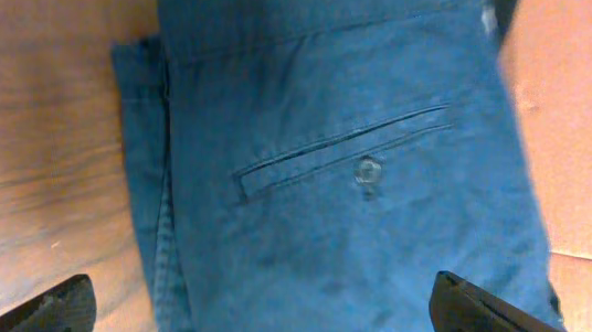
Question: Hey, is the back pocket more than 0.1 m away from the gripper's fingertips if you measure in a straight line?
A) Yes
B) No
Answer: A

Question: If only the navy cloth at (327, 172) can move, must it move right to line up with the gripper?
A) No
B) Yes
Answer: A

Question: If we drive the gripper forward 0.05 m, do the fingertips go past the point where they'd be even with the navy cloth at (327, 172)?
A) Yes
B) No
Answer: B

